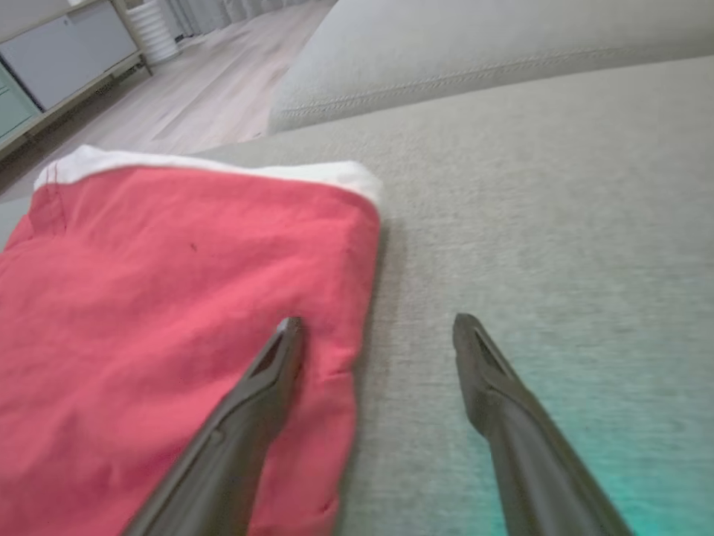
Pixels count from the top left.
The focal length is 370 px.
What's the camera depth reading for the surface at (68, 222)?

150 millimetres

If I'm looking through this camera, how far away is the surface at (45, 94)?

1922 millimetres

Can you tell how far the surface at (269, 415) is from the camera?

79 millimetres

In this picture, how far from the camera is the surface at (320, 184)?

126 millimetres

